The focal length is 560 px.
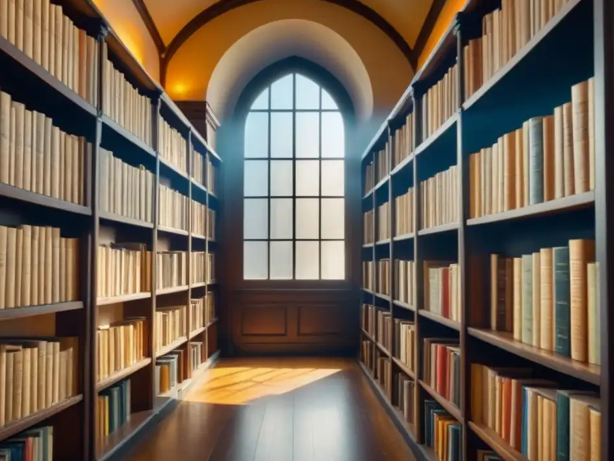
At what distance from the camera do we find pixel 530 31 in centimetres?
191

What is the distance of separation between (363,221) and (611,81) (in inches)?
217

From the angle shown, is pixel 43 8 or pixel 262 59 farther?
pixel 262 59

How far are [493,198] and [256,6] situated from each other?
5.21 metres

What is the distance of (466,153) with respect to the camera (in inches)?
99.9

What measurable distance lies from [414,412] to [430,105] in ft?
6.08

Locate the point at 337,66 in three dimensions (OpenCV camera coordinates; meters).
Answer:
(0.38, -2.07, 7.09)

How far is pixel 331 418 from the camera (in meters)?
4.03

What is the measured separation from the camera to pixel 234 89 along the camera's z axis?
7196 mm

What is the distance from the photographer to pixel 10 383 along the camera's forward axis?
7.04 ft

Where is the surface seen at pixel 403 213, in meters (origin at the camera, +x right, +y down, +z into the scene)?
(0.71, -0.13, 4.10)

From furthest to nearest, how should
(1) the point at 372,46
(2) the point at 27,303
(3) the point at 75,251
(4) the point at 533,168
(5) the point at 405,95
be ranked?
(1) the point at 372,46, (5) the point at 405,95, (3) the point at 75,251, (2) the point at 27,303, (4) the point at 533,168

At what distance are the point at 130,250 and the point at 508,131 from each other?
2423mm

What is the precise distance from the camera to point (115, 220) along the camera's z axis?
3206 millimetres

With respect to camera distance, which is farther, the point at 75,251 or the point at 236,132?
the point at 236,132

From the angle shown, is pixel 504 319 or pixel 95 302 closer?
pixel 504 319

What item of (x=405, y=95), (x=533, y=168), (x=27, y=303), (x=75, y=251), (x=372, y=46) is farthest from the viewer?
(x=372, y=46)

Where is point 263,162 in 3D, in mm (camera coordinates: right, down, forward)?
(-563, -877, 7305)

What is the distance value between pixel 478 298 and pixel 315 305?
458cm

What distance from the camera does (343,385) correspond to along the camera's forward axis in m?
5.15

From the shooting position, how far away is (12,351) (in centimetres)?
221

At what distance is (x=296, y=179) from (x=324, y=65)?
1.51 meters

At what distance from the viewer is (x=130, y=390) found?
12.3 ft
